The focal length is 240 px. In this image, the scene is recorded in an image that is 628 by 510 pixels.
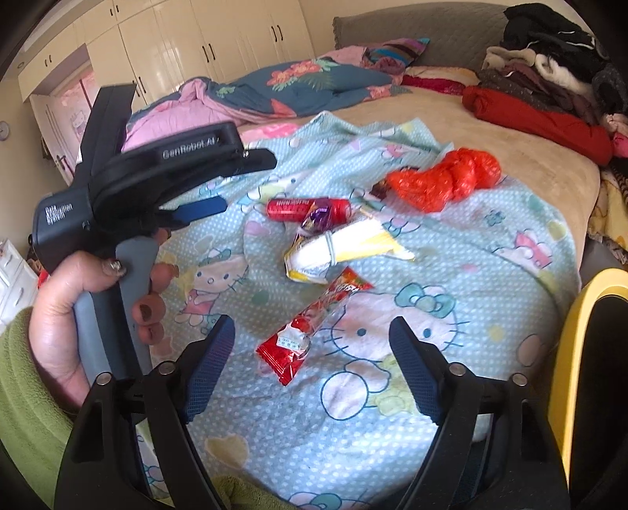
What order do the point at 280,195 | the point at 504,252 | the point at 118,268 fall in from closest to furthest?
the point at 118,268 → the point at 504,252 → the point at 280,195

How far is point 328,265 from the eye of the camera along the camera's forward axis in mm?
206

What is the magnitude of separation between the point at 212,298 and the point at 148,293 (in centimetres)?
12.1

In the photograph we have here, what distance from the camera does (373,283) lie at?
19.9cm

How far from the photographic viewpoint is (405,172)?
0.801 ft

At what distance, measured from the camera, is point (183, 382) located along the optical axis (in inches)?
2.63

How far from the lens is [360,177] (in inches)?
12.40

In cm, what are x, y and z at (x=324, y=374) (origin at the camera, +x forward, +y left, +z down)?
(14.6, -0.8, 7.7)

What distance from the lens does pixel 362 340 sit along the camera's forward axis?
160mm

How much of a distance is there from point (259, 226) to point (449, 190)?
222 mm

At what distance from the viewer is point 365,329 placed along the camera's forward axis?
16.6 cm

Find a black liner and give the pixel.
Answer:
(605, 366)

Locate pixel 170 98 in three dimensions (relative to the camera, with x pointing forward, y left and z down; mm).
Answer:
(885, 742, -832)

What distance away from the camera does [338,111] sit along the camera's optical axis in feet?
2.363

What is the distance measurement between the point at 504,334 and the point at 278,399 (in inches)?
7.03

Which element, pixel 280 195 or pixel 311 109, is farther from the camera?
pixel 311 109

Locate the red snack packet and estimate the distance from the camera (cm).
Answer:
[310, 326], 15.9 cm

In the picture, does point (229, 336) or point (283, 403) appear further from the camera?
point (283, 403)

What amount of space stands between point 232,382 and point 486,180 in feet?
1.056
